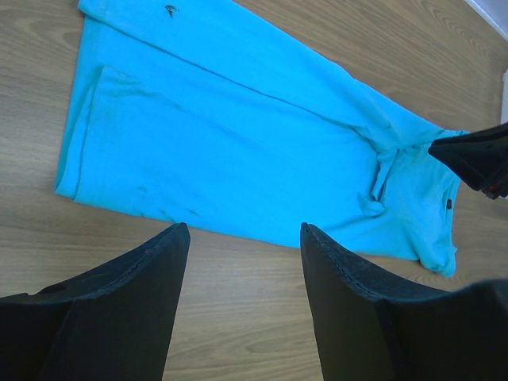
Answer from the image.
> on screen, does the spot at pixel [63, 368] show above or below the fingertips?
Below.
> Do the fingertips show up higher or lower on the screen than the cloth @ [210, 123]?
Lower.
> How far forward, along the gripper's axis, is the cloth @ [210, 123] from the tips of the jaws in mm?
172 mm.
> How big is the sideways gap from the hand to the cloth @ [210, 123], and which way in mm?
Left 39 mm.
